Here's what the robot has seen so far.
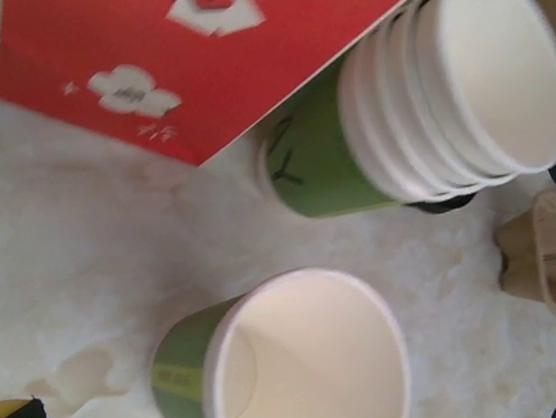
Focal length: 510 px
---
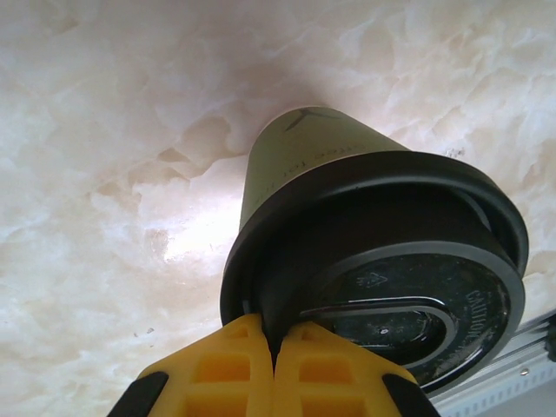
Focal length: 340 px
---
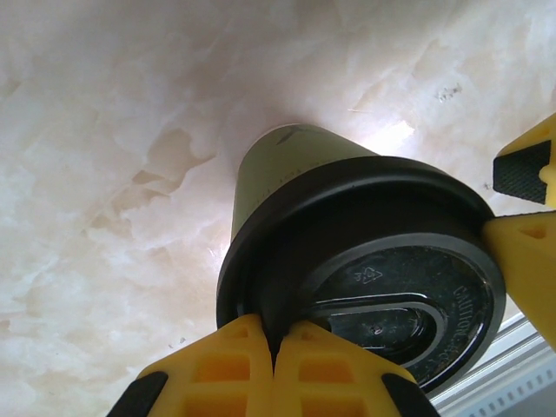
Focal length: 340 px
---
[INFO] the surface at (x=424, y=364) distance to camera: 0.102 metres
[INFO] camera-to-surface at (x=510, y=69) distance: 0.195 metres
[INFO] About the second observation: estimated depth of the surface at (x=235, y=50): 0.164 metres
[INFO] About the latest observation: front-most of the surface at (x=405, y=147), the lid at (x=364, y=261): the lid at (x=364, y=261)
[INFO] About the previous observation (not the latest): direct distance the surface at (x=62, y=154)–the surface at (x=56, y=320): 0.106 metres
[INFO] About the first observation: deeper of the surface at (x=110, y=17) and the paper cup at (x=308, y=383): the paper cup at (x=308, y=383)
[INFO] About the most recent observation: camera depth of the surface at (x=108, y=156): 0.176 metres
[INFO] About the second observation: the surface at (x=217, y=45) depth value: 0.161 metres
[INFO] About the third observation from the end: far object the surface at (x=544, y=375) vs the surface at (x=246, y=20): the surface at (x=544, y=375)
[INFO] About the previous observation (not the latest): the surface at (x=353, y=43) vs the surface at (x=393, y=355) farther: the surface at (x=353, y=43)
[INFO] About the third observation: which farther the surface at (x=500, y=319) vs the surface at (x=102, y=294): the surface at (x=102, y=294)
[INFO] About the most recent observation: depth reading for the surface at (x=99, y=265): 0.202 metres
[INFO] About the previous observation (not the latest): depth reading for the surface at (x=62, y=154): 0.165 metres
